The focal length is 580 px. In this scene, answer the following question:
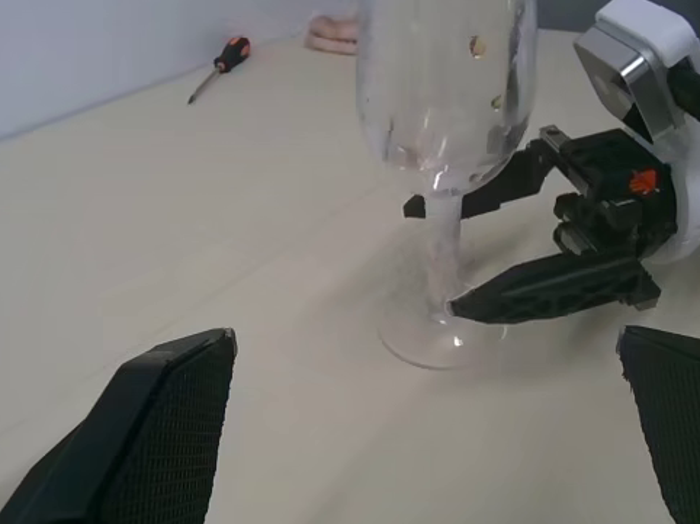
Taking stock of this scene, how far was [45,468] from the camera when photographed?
0.065 meters

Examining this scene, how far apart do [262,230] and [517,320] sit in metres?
0.203

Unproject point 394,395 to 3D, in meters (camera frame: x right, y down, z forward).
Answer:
(0.020, 0.059, 0.250)

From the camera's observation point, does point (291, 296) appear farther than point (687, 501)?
Yes

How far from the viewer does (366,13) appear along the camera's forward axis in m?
0.204

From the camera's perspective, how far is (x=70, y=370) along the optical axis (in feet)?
0.928

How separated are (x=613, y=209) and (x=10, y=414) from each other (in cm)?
27.7

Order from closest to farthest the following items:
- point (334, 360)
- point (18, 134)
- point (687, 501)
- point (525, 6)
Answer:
point (687, 501), point (525, 6), point (334, 360), point (18, 134)

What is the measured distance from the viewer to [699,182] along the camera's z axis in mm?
220

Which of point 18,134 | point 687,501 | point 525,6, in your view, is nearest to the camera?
point 687,501

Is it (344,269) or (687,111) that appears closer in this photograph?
(687,111)

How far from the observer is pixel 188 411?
7.8 cm

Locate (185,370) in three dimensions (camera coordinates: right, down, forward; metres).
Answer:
(-0.023, 0.015, 0.080)

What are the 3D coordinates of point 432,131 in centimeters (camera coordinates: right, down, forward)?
(3.0, -4.7, 20.6)

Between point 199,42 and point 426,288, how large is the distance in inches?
20.49

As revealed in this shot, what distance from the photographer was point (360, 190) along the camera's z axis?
404 mm

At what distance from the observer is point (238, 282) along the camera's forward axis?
0.330 m

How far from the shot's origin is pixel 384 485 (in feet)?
0.705

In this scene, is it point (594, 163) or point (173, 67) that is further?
point (173, 67)

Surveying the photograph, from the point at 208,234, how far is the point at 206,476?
302 mm

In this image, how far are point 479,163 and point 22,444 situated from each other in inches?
8.89

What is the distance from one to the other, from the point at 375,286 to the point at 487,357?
0.079 meters

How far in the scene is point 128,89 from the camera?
2.121ft
